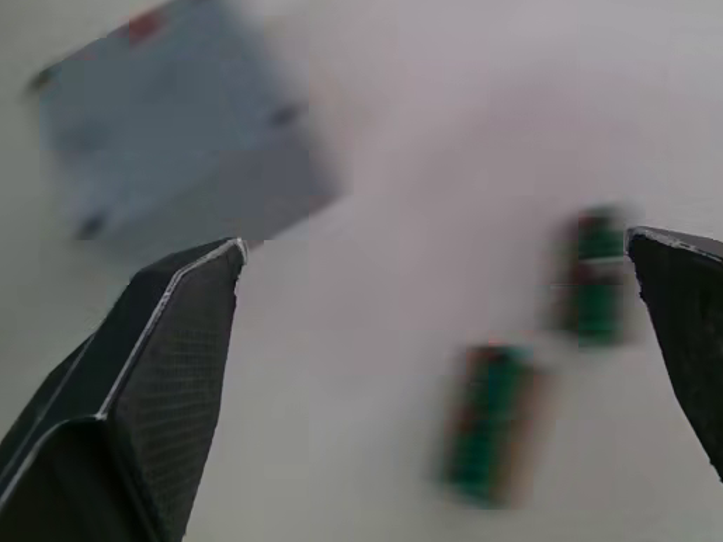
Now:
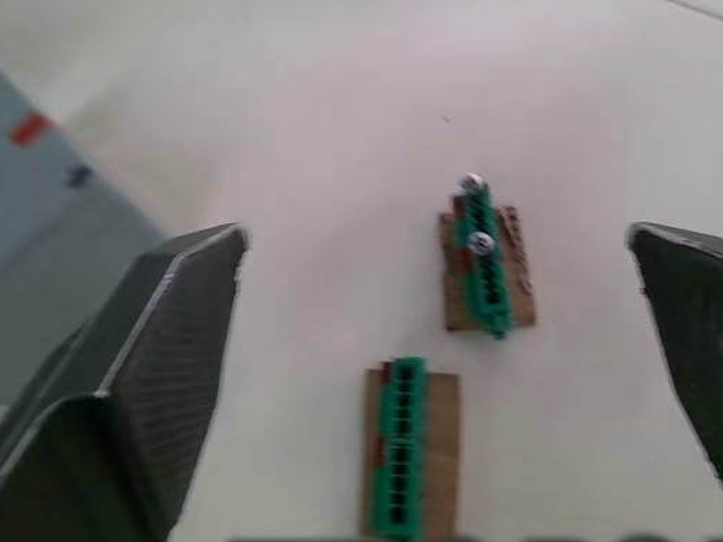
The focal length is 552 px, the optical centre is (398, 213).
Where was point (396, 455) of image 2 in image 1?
moved
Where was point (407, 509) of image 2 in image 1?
moved
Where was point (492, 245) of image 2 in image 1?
moved
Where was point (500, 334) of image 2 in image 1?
moved
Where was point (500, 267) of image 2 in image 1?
moved
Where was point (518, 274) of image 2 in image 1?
moved
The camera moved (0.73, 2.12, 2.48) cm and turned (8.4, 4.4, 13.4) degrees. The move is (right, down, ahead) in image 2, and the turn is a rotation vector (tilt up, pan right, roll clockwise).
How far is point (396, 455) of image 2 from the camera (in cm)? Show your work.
Same point in image 1: it moved, so can't triangulate
Depth ≈ 14.3 cm
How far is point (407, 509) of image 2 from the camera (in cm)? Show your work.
Same point in image 1: it moved, so can't triangulate
Depth ≈ 13.4 cm
